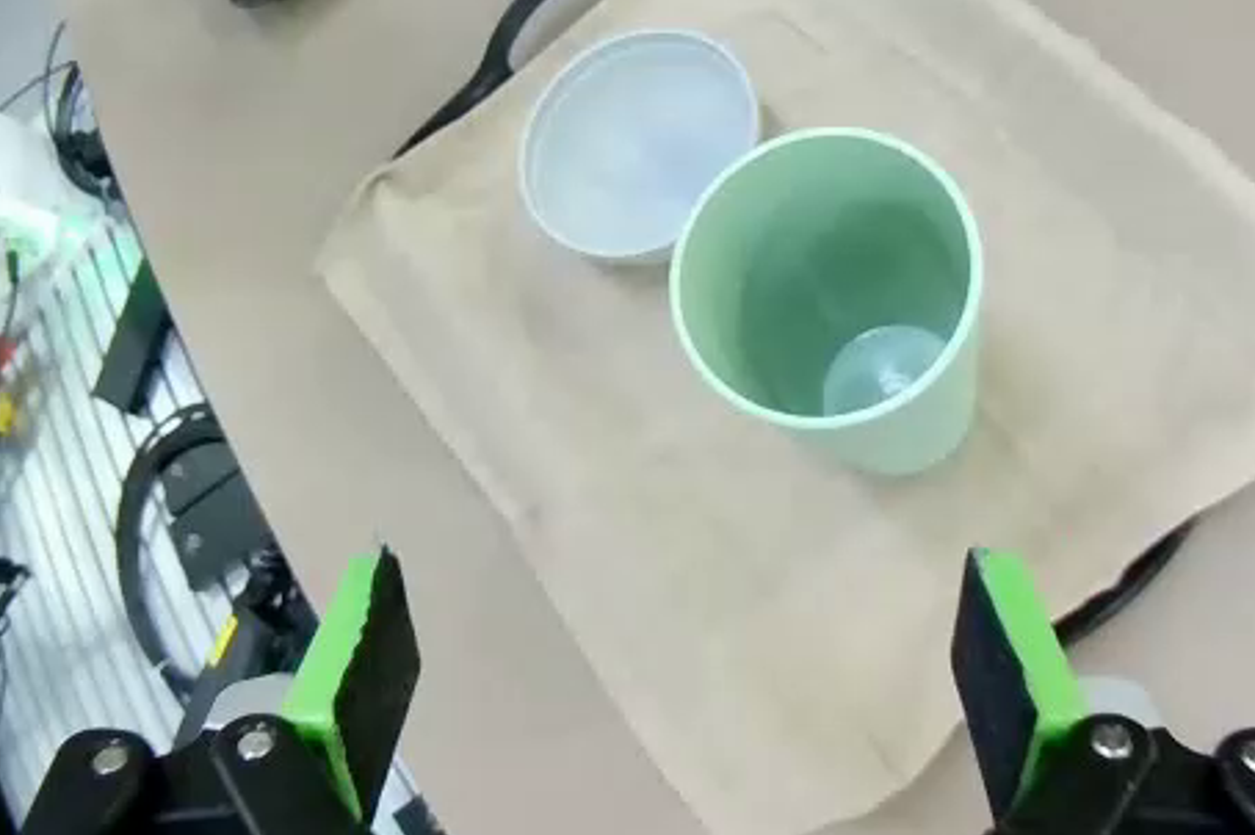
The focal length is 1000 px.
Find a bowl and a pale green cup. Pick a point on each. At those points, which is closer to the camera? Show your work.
Bowl: pixel (648, 114), depth: about 45.3 cm
Pale green cup: pixel (827, 272), depth: about 35.7 cm
Compare the depths: 35.7 < 45.3
Closer to the camera: pale green cup
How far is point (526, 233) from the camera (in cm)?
46.8
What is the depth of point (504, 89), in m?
0.50
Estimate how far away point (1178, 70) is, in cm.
41.1
